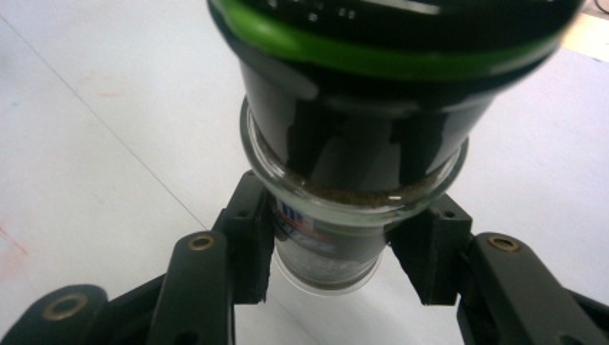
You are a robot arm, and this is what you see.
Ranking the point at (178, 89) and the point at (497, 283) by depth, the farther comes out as the point at (178, 89).
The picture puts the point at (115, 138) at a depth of 9.5 inches.
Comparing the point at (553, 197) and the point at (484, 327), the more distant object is the point at (553, 197).
